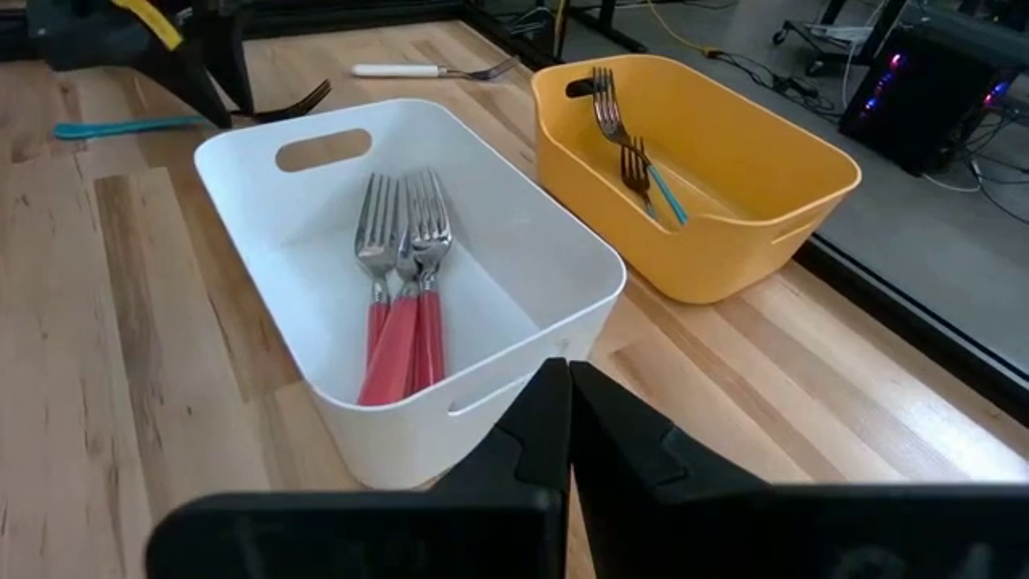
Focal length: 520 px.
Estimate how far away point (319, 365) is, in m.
0.268
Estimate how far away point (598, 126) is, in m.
0.421
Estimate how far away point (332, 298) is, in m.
0.301
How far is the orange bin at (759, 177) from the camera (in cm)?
37.6
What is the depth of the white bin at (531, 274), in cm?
28.2
